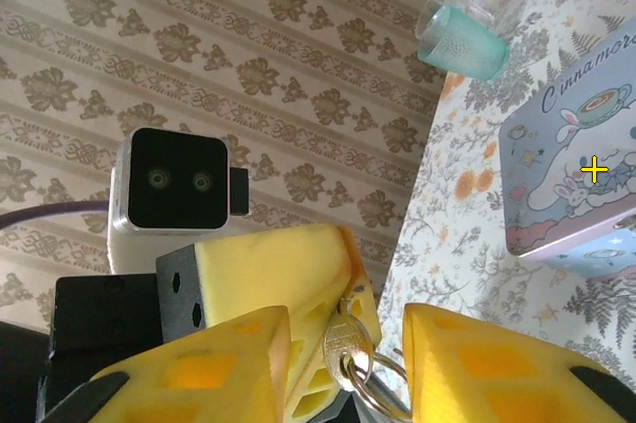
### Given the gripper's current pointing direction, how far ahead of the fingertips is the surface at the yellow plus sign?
To be level with the surface at the yellow plus sign, the gripper must still advance 0.156 m.

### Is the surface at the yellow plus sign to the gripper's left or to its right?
Horizontally, the surface at the yellow plus sign is offset from the gripper to the right.

